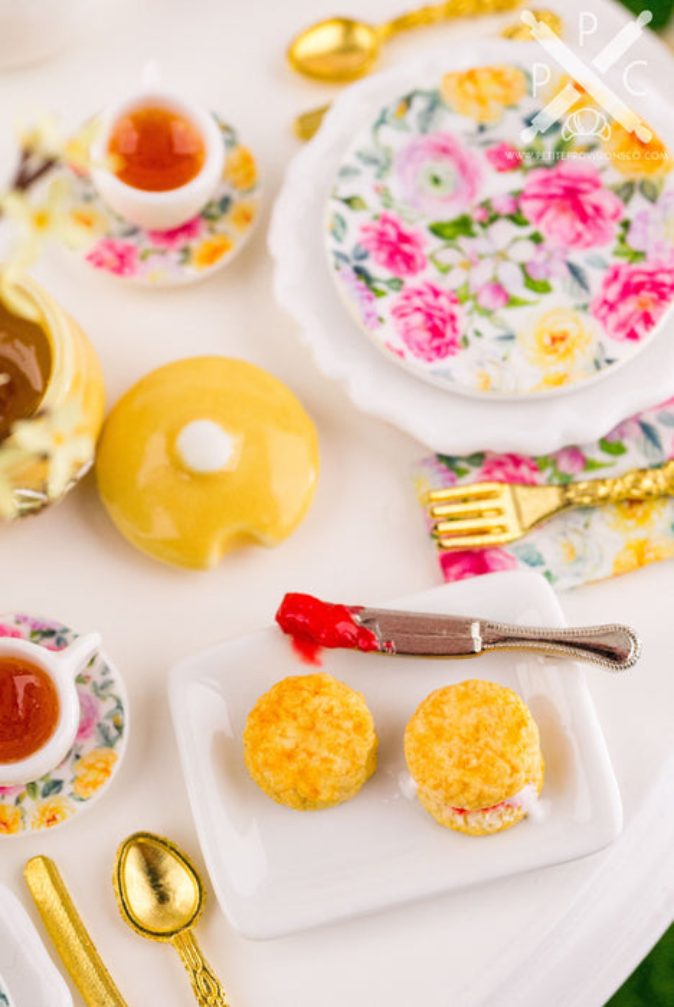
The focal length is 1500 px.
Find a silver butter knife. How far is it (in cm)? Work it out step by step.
Location: (444, 633)
Endpoints: (277, 622), (640, 650)
Span in pixels = √((640 - 277)² + (650 - 622)²) = 364 px
True span ≈ 2.1 cm
Depth = focal length × true span / span in pixels = 1500 × 2.1 / 364 = 8.7 cm
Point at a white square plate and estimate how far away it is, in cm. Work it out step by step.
Location: (382, 814)
Endpoints: (196, 819), (598, 724)
Span in pixels = √((598 - 196)² + (819 - 724)²) = 413 px
True span ≈ 2.3 cm
Depth = focal length × true span / span in pixels = 1500 × 2.3 / 413 = 8.4 cm
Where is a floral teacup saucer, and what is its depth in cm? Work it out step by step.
Location: (176, 242)
Endpoints: (74, 252), (258, 203)
Span in pixels = √((258 - 74)² + (252 - 203)²) = 190 px
True span ≈ 1.2 cm
Depth = focal length × true span / span in pixels = 1500 × 1.2 / 190 = 9.5 cm
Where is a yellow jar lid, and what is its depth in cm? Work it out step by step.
Location: (206, 461)
Endpoints: (100, 492), (313, 429)
Span in pixels = √((313 - 100)² + (492 - 429)²) = 222 px
True span ≈ 1.3 cm
Depth = focal length × true span / span in pixels = 1500 × 1.3 / 222 = 8.8 cm
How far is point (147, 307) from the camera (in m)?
0.099
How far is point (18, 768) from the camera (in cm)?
8.2
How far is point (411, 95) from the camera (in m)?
0.098
